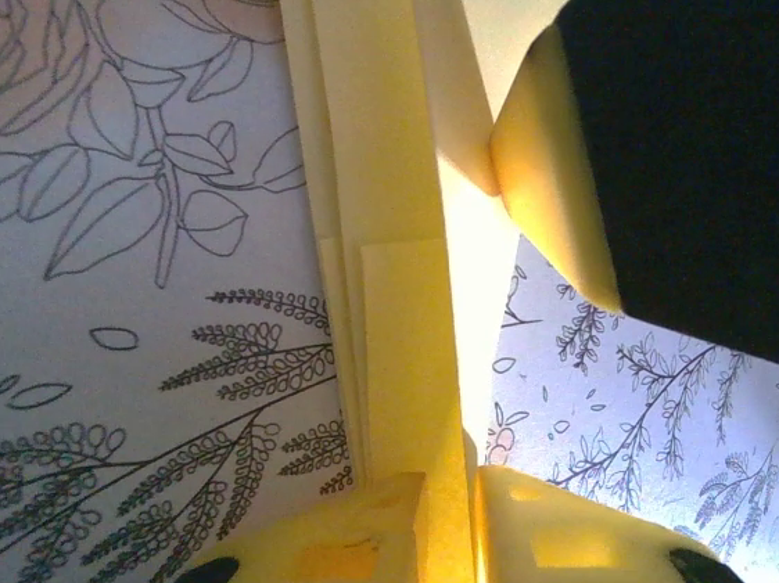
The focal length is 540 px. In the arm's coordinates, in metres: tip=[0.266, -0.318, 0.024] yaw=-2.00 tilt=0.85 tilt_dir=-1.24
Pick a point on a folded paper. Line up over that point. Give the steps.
Folded paper: pixel (390, 312)
Going straight down, the gripper lands at: (453, 494)
Error right in the image ≈ -0.011 m
Error up in the image ≈ 0.032 m
Image right, in the arm's axes = (cos(yaw), sin(yaw)) = (cos(-2.00), sin(-2.00)) = (-0.416, -0.909)
Image up, in the arm's axes = (-sin(yaw), cos(yaw)) = (0.909, -0.416)
Move = error right · image right + error up · image up = -0.011 · (-0.416, -0.909) + 0.032 · (0.909, -0.416) = (0.034, -0.003) m
Goal = tip + move = (0.266, -0.318) + (0.034, -0.003) = (0.300, -0.321) m
Distance to move = √(0.034² + (-0.003)²) = 0.034 m
Already lined up (within 0.02 m)? 0.034 ≥ 0.02, so no
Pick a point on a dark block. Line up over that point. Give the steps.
Dark block: pixel (743, 146)
Going straight down, the gripper lands at: (453, 494)
Error right in the image ≈ -0.007 m (measured parallel to the ground, though from here the point appears right of the landing spot)
Error up in the image ≈ 0.045 m
Image right, in the arm's axes = (cos(yaw), sin(yaw)) = (cos(-2.00), sin(-2.00)) = (-0.416, -0.909)
Image up, in the arm's axes = (-sin(yaw), cos(yaw)) = (0.909, -0.416)
Move = error right · image right + error up · image up = -0.007 · (-0.416, -0.909) + 0.045 · (0.909, -0.416) = (0.044, -0.012) m
Goal = tip + move = (0.266, -0.318) + (0.044, -0.012) = (0.310, -0.330) m
Distance to move = √(0.044² + (-0.012)²) = 0.046 m
Already lined up (within 0.02 m)? 0.046 ≥ 0.02, so no
